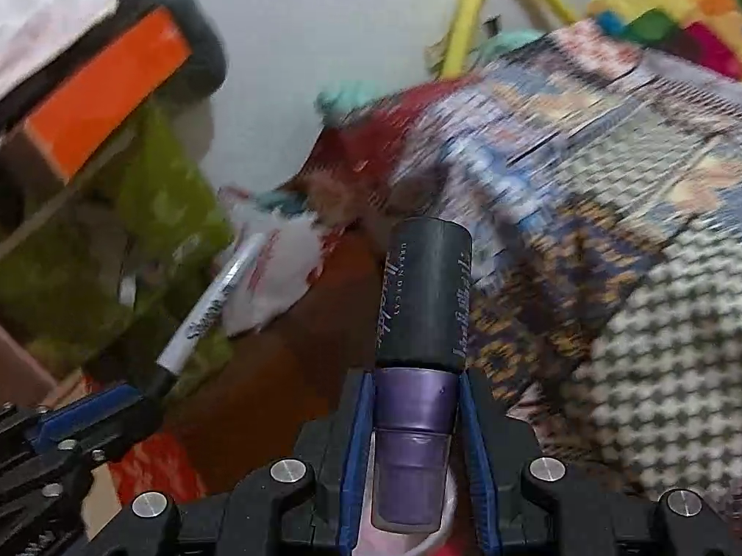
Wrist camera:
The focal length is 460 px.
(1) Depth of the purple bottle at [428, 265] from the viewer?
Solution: 5 inches.
